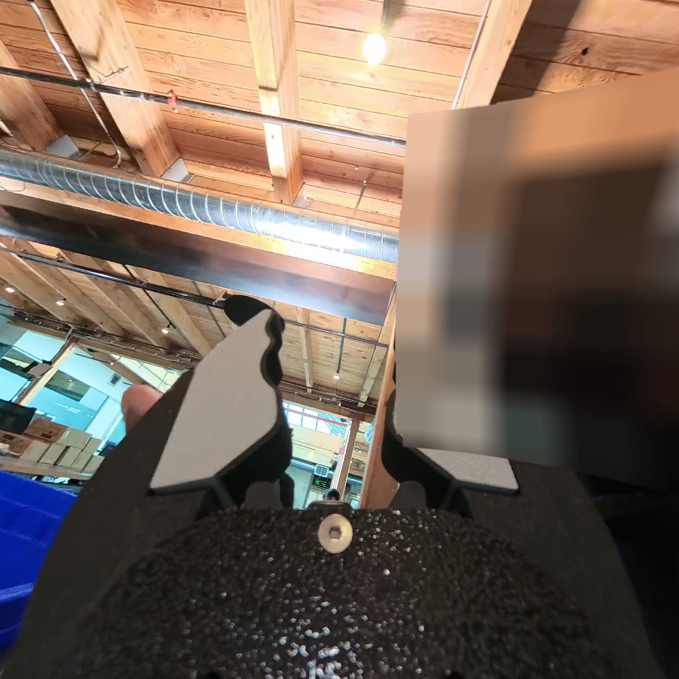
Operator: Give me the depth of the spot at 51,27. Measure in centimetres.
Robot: 212.5 centimetres.
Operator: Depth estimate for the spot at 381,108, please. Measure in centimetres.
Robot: 201.8 centimetres.
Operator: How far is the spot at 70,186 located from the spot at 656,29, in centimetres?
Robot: 390.4 centimetres.
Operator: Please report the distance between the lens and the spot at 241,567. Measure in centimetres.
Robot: 4.5 centimetres.
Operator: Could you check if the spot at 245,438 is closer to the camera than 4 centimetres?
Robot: Nope.
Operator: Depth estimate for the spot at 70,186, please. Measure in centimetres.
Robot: 231.3 centimetres.
